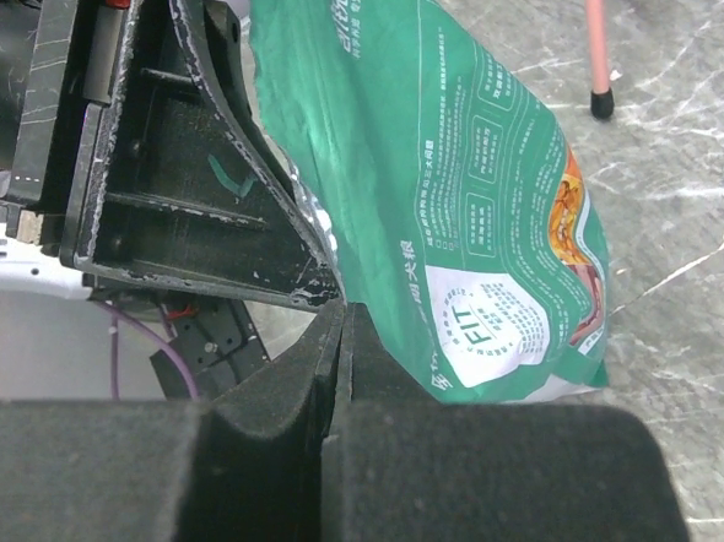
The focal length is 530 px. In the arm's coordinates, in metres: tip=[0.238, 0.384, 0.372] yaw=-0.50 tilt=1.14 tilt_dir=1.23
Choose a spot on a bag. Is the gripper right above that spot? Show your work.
Bag: pixel (426, 146)
Spot straight below the gripper: (494, 357)
Error right in the image ≈ 0.011 m (as if seen from straight overhead; perspective puts the point's pixel left of the landing spot)
Error up in the image ≈ 0.076 m
Image right, in the arm's axes = (cos(yaw), sin(yaw)) = (cos(-0.50), sin(-0.50)) = (0.878, -0.479)
Image up, in the arm's axes = (-sin(yaw), cos(yaw)) = (0.479, 0.878)
Move = error right × image right + error up × image up = 0.011 × (0.878, -0.479) + 0.076 × (0.479, 0.878) = (0.046, 0.061) m
New position = tip + move = (0.238, 0.384) + (0.046, 0.061) = (0.284, 0.445) m
Length of the move = √(0.046² + 0.061²) = 0.076 m
Lined up (within 0.02 m)? 0.076 ≥ 0.02, so no
